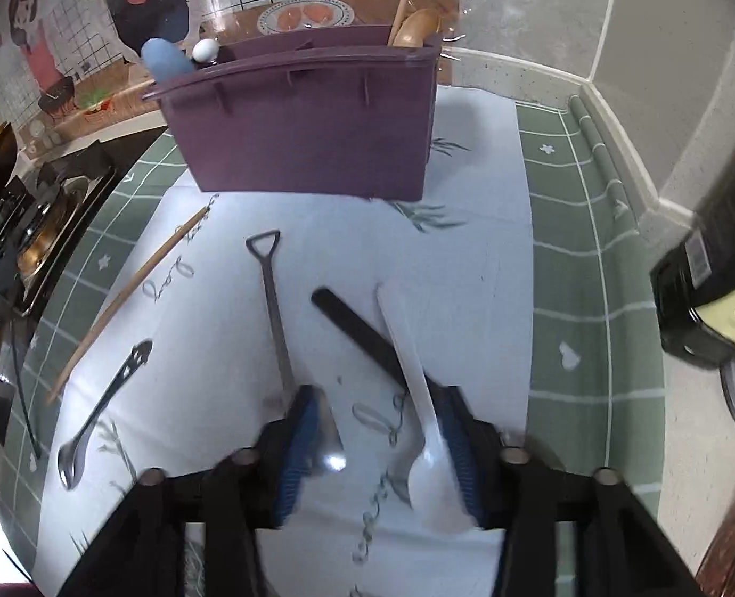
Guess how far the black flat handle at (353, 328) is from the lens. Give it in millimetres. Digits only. 170
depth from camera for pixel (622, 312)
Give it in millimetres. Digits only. 143
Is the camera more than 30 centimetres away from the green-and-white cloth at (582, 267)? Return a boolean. False
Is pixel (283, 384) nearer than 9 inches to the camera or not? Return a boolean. True
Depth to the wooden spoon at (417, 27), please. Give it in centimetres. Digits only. 15.2
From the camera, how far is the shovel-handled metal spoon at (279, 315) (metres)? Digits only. 0.179
